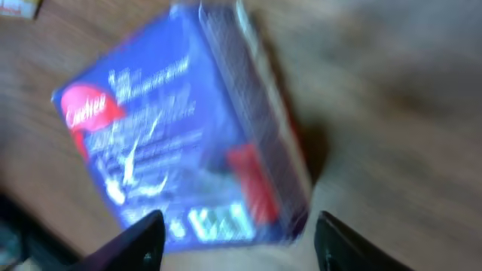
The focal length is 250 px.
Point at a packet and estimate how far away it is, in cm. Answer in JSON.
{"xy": [173, 113], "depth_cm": 11.4}
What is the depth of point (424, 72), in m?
0.115
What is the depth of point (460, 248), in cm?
13.3
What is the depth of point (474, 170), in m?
0.119
